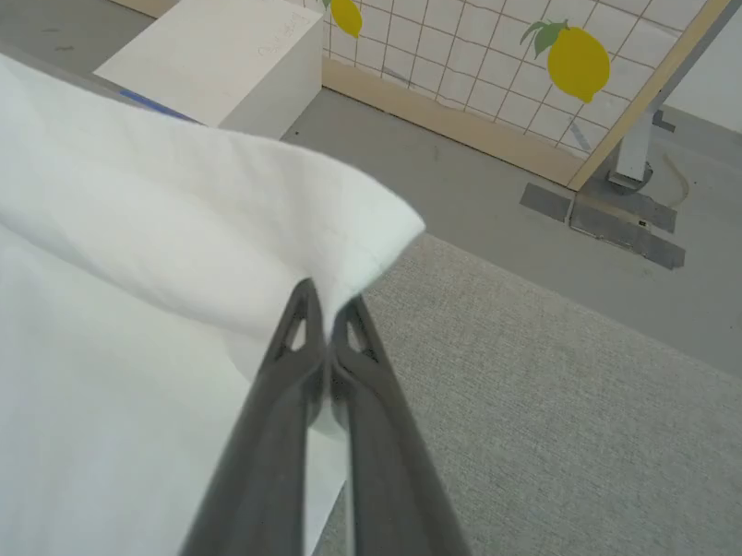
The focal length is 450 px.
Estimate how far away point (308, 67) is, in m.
0.769
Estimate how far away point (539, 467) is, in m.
0.194
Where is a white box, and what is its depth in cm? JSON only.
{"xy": [215, 49], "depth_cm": 68.5}
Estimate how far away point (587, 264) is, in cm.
66.1
